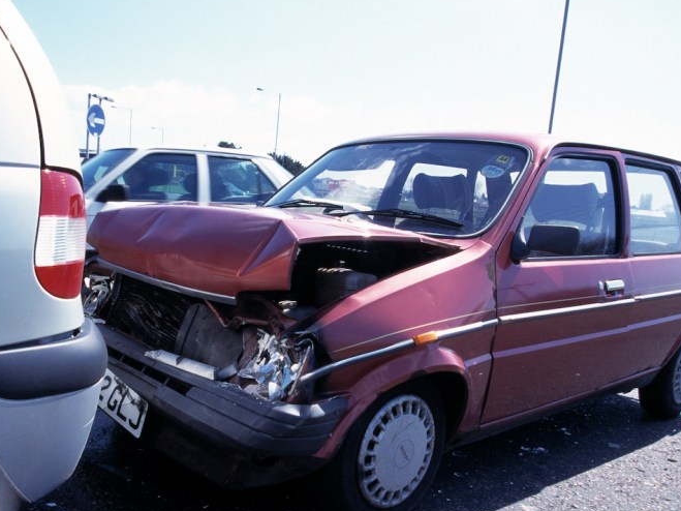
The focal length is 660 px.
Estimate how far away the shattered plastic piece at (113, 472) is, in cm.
325.8
